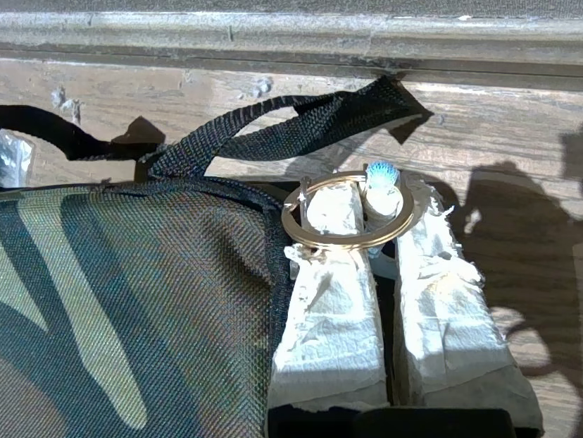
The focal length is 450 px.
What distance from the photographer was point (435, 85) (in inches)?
10.74

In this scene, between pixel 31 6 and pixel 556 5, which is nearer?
pixel 556 5

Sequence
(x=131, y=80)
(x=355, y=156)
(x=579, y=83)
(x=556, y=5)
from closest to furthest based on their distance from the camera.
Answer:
(x=556, y=5) → (x=579, y=83) → (x=355, y=156) → (x=131, y=80)

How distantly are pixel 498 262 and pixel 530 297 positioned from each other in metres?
0.029

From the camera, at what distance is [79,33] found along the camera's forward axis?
308 mm

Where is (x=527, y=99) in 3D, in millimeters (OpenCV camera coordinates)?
(138, -70, 253)

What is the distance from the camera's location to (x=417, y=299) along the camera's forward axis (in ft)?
0.277

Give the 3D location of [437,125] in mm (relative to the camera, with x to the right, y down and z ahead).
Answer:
(91, -58, 276)

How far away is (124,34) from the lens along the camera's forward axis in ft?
0.956

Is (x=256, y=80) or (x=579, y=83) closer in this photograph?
(x=579, y=83)

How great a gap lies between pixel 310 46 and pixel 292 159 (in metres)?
0.093

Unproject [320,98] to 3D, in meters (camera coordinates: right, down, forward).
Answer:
(0.019, -0.076, 0.287)

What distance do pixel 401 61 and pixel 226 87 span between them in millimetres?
153

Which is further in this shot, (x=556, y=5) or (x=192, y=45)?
(x=192, y=45)

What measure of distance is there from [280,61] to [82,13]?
12.5 centimetres

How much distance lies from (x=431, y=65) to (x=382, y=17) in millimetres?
43

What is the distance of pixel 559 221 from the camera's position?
0.253 metres

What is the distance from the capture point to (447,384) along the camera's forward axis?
7.2cm

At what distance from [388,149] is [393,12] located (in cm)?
9.9

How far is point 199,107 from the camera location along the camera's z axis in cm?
35.7

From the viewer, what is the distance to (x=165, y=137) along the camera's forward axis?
0.378 metres

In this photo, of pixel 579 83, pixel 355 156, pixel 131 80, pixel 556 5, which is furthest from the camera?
pixel 131 80

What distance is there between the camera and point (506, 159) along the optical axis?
0.261 meters
